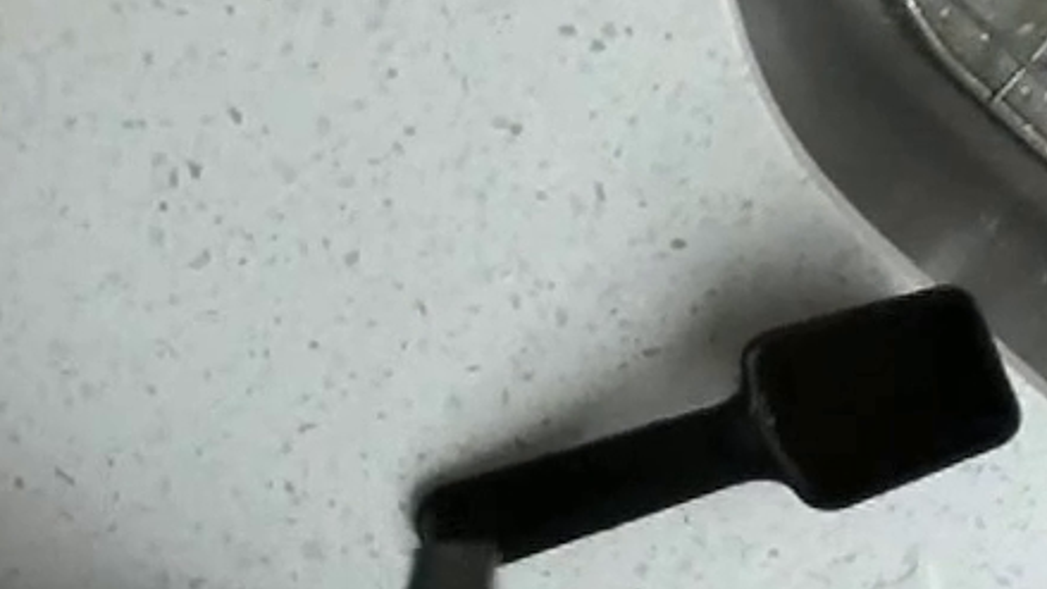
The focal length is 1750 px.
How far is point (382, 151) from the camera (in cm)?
40.9
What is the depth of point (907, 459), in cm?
38.9
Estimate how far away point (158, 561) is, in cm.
45.3
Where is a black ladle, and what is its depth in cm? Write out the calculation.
Pixel: (876, 401)
Endpoints: (444, 540), (998, 356)
Apparent span = sqrt((998 - 444)**2 + (540 - 356)**2) = 584 px
Actual span ~ 14.0 cm
Distance from the camera = focal length * actual span / apparent span = 1750 * 14.0 / 584 = 42.0 cm
